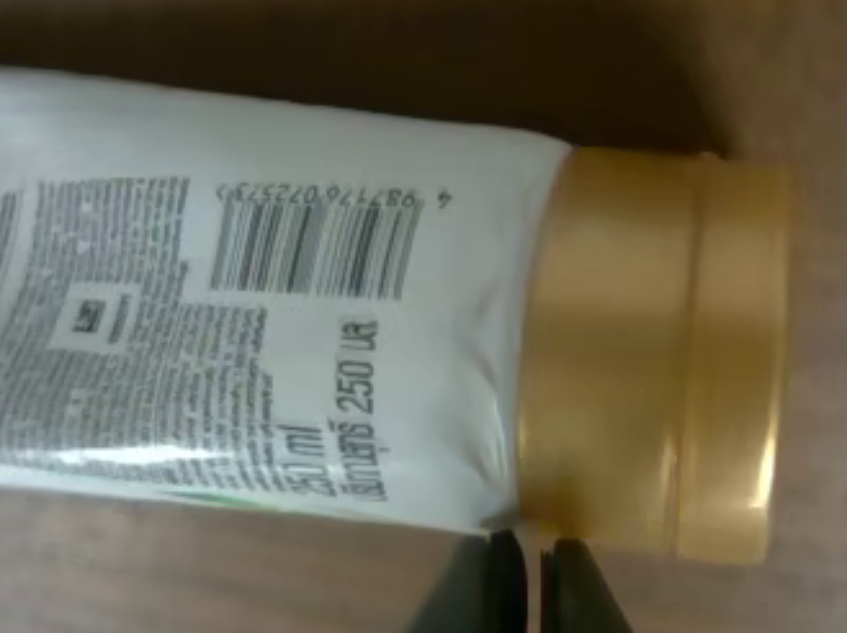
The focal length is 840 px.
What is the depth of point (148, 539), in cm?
16.6
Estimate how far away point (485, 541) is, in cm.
9.0
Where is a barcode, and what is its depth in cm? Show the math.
Pixel: (323, 250)
Endpoints: (314, 293), (318, 201)
Size in the image = √((318 − 314)² + (293 − 201)²) = 92 px
True size ≈ 1.2 cm
Distance = focal length × true size / size in the image = 840 × 1.2 / 92 = 11.0 cm
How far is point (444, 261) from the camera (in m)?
0.103
